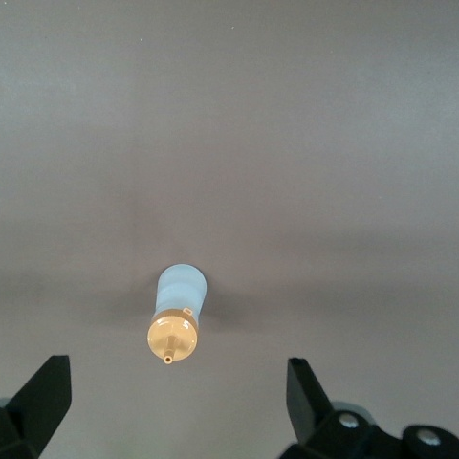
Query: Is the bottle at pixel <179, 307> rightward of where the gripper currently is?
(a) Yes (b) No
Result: b
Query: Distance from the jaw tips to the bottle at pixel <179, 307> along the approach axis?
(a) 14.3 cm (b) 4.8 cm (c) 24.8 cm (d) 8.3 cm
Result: c
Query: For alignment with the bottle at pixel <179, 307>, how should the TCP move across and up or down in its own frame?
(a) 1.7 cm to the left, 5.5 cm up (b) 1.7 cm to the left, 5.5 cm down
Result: b
